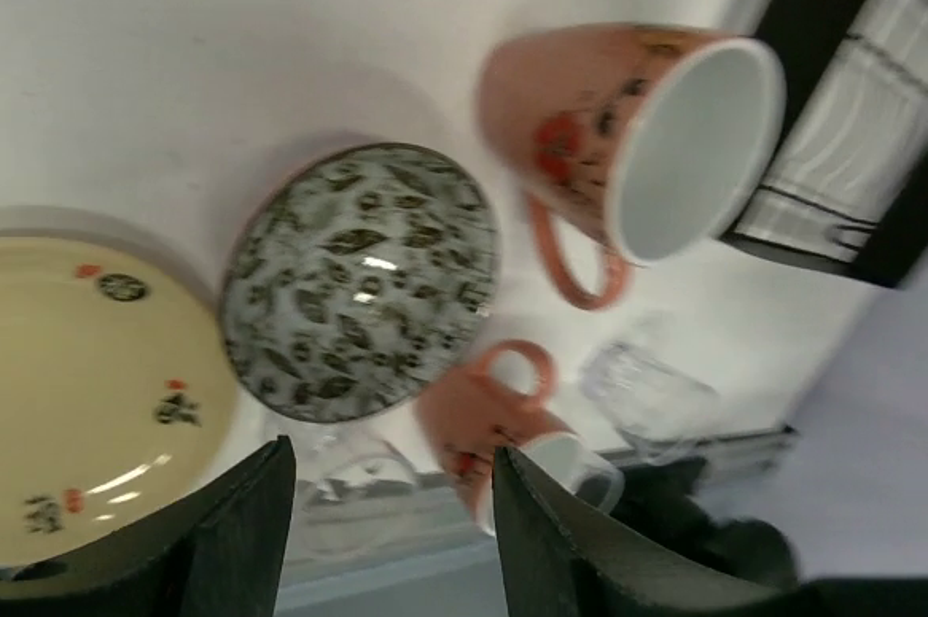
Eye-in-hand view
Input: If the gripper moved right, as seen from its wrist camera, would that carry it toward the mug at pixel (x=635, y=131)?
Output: yes
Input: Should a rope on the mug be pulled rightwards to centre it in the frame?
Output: no
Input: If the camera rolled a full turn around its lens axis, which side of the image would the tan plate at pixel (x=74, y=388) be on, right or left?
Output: left
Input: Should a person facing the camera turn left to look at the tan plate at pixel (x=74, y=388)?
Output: no
